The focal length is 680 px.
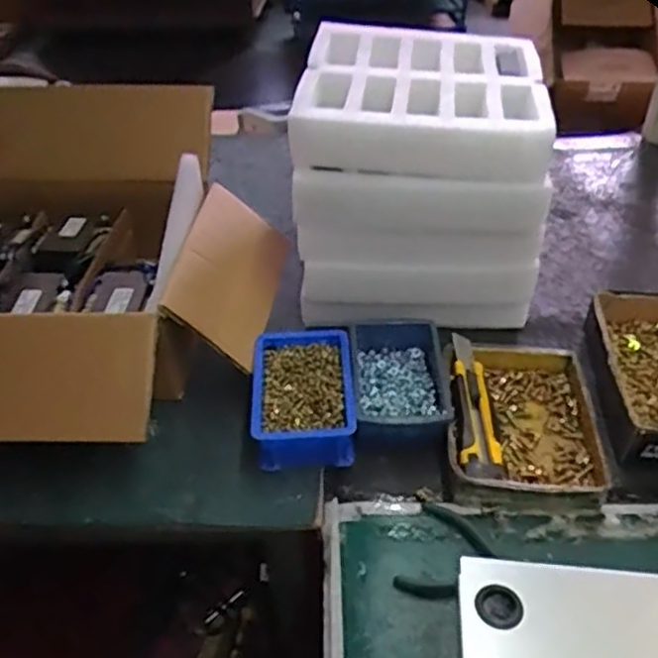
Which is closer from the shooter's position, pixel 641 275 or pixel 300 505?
pixel 300 505

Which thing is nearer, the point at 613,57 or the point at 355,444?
the point at 355,444

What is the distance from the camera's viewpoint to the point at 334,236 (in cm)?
72.3

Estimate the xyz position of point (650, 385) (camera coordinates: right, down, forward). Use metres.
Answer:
(0.337, 0.060, 0.717)

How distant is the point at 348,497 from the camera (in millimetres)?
638

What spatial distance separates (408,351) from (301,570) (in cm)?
25.9

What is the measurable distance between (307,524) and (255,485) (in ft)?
0.214

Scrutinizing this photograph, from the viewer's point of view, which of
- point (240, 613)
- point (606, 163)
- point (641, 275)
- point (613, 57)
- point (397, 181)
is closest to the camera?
point (397, 181)

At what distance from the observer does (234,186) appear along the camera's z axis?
1.106 m

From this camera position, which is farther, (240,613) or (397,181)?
(240,613)

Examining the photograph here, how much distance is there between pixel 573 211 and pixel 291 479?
62.3cm

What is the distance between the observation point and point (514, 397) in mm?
708

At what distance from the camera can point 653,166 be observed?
111.3 cm

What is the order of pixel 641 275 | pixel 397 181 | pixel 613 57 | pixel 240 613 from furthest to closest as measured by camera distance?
pixel 613 57, pixel 240 613, pixel 641 275, pixel 397 181

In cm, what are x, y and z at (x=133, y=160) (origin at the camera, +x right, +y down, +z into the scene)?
(-28.9, -25.0, 101.0)

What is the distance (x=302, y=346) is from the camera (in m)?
0.731

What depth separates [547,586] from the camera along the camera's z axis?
1.467ft

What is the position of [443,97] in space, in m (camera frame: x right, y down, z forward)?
(0.120, -0.242, 0.716)

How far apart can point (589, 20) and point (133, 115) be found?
1638 mm

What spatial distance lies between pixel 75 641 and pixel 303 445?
2.699ft

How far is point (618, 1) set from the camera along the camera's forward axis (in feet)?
6.620

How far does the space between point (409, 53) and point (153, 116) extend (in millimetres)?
365

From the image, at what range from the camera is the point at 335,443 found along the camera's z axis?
64.0cm
